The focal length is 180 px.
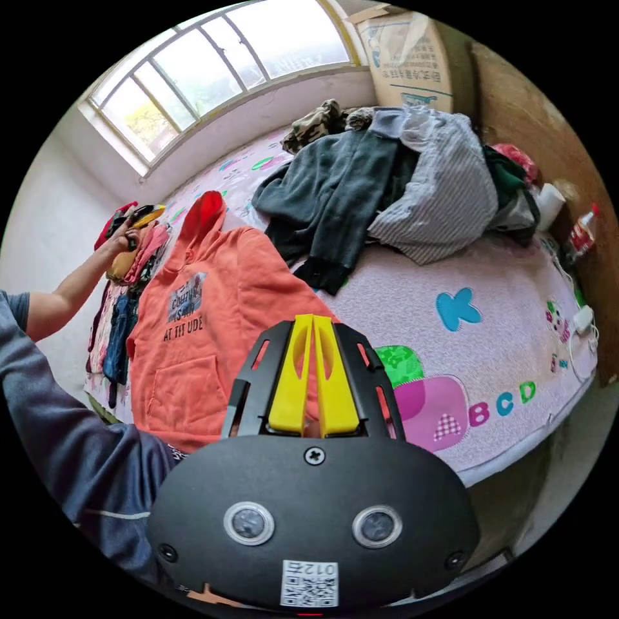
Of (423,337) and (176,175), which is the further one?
(176,175)

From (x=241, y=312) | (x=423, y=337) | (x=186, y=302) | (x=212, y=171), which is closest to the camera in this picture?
(x=423, y=337)

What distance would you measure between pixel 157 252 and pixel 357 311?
3.954 feet

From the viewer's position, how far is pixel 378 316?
14.39 inches

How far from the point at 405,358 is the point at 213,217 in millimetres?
896

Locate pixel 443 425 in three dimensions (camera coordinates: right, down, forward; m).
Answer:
(0.251, 0.206, 0.244)

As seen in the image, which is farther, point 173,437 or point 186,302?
point 186,302

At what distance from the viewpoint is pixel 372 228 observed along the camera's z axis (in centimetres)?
37.1

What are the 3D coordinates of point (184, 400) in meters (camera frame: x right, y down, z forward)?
(-0.351, 0.239, 0.408)

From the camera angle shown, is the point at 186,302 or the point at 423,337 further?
the point at 186,302

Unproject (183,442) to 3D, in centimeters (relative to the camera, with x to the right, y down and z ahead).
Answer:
(-35.0, 35.4, 35.6)

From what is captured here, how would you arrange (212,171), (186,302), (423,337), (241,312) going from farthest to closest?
(212,171) > (186,302) > (241,312) > (423,337)

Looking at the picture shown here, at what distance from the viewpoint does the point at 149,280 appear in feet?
2.654

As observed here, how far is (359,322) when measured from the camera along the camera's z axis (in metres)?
0.375

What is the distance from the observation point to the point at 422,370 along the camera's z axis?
0.299m

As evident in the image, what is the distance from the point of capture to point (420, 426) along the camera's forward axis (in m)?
0.260

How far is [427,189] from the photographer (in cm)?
28.5

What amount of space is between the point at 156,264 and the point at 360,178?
117.1 centimetres

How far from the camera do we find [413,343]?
1.059ft

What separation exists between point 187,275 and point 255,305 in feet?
1.326

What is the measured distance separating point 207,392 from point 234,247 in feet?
1.457

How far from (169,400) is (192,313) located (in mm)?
294

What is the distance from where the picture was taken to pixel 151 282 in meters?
0.666
